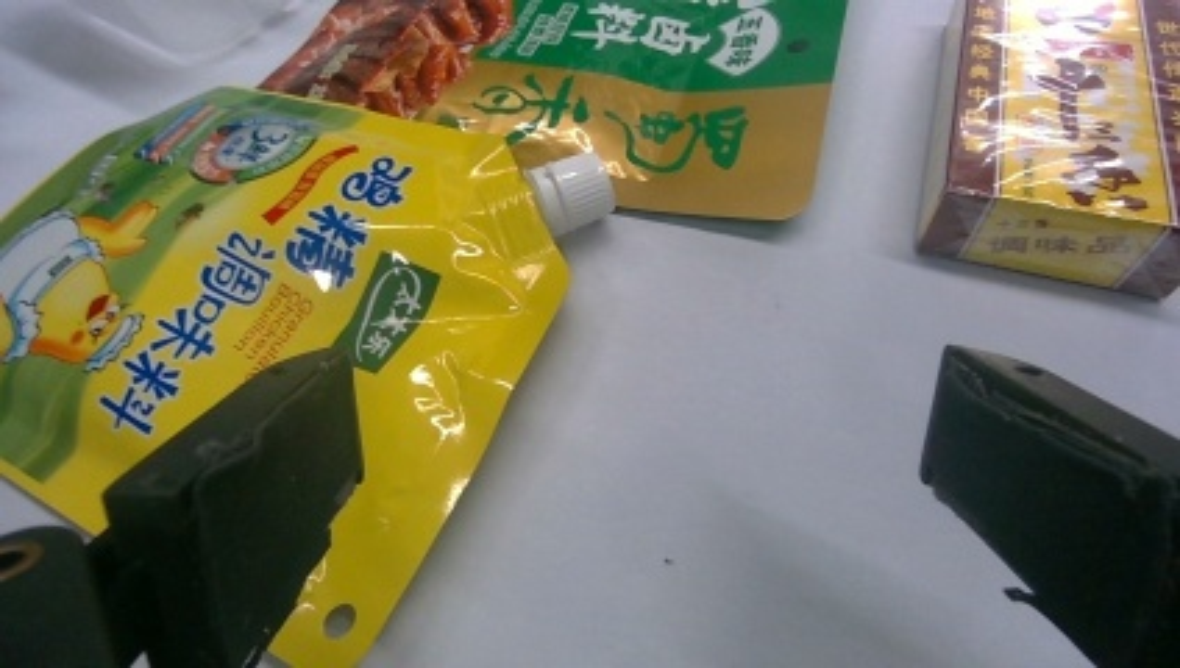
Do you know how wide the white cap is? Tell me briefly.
Approximately 21 millimeters.
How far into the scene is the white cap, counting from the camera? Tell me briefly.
Its depth is about 174 millimeters.
